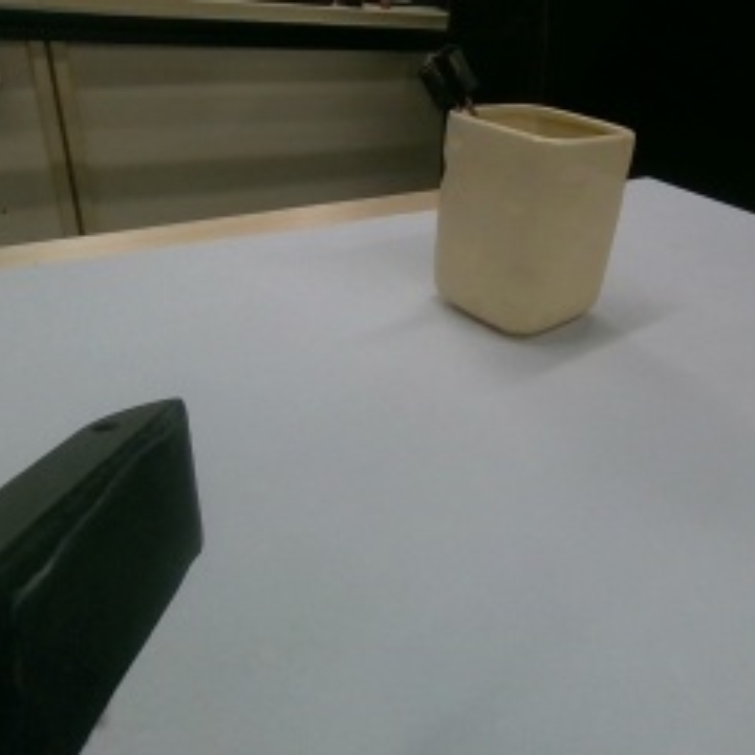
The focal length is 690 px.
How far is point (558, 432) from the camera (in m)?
0.311
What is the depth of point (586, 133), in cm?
39.1
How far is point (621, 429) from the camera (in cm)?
31.8
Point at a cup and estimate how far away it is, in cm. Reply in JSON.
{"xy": [530, 215], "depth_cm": 34.5}
